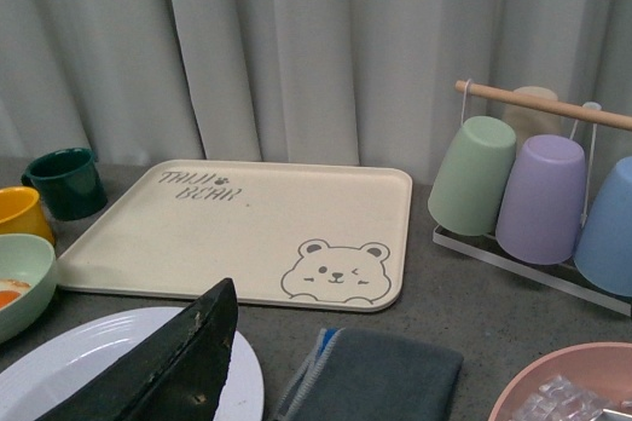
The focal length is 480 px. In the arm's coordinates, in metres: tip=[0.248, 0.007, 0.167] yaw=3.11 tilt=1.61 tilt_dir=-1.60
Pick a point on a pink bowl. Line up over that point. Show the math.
Pink bowl: at (529, 372)
Where the gripper would land: below the picture
Error right in the picture ≈ 0.076 m
Error up in the picture ≈ 0.129 m
Picture right, in the arm's axes = (cos(yaw), sin(yaw)) = (cos(3.11), sin(3.11)) = (-1.000, 0.032)
Picture up, in the arm's axes = (-sin(yaw), cos(yaw)) = (-0.032, -1.000)
Move = error right × picture right + error up × picture up = 0.076 × (-1.000, 0.032) + 0.129 × (-0.032, -1.000) = (-0.080, -0.127) m
Target = tip + move = (0.248, 0.007) + (-0.080, -0.127) = (0.168, -0.120) m
Length of the move = √((-0.080)² + (-0.127)²) = 0.150 m
Lined up to begin with (within 0.02 m)? 0.150 ≥ 0.02, so no
